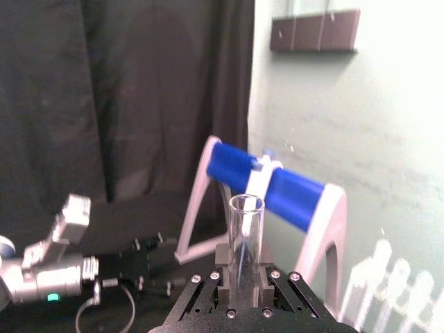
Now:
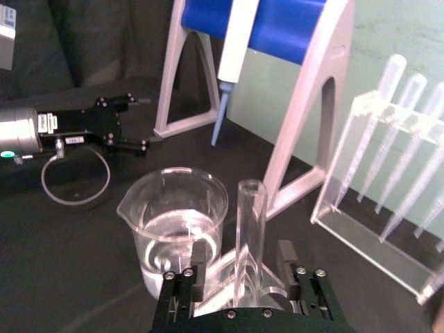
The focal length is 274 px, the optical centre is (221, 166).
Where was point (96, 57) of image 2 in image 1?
[129, 177]
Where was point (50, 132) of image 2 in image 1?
[92, 277]
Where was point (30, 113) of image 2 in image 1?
[78, 259]
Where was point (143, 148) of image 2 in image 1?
[168, 292]
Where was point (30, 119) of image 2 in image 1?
[78, 266]
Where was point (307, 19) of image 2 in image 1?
[309, 198]
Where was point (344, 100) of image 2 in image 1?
[351, 223]
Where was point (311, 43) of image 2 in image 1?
[314, 218]
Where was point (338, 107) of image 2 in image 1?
[341, 261]
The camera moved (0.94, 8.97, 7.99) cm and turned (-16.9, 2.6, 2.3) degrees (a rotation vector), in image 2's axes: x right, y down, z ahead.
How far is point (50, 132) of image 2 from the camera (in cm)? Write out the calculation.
Match in image 1: (92, 277)
Lens distortion: small
With the camera's turn undone = (92, 277) rotated by (16.9, -2.6, -2.3) degrees = (89, 197)
Shift in y = 197 - 132 = 65 px
Pixels from centre = 197 - 166 = 31 px
Depth = (focal length * move down - pixels from centre * move ahead) / shift = (274 * 8.97 - 31 * 7.99) / 65 = (2457.78 - 247.69) / 65 = 2210.09 / 65 = 34.0 cm
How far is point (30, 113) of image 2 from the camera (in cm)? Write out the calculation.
Match in image 1: (78, 259)
Lens distortion: small
With the camera's turn undone = (78, 259) rotated by (16.9, -2.6, -2.3) degrees = (73, 182)
Shift in y = 182 - 113 = 69 px
Pixels from centre = 182 - 166 = 16 px
Depth = (focal length * move down - pixels from centre * move ahead) / shift = (274 * 8.97 - 16 * 7.99) / 69 = (2457.78 - 127.84) / 69 = 2329.94 / 69 = 33.8 cm
